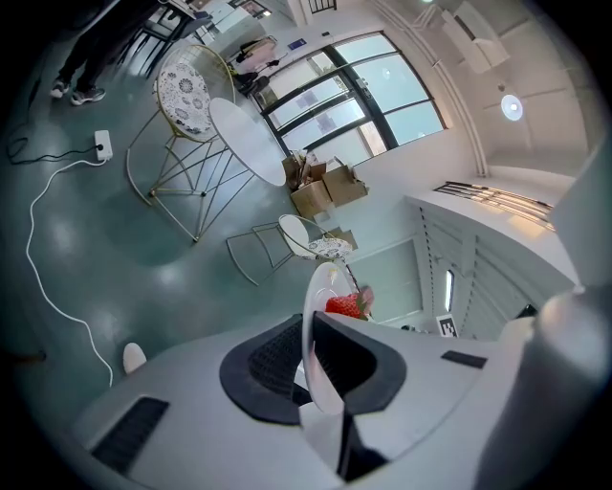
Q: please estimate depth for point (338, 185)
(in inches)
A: 114.6 inches
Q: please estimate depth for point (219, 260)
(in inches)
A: 35.7 inches
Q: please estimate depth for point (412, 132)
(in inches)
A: 107.4 inches
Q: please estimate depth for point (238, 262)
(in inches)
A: 41.5 inches
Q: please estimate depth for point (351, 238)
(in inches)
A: 151.2 inches
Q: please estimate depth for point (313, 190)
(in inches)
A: 102.8 inches
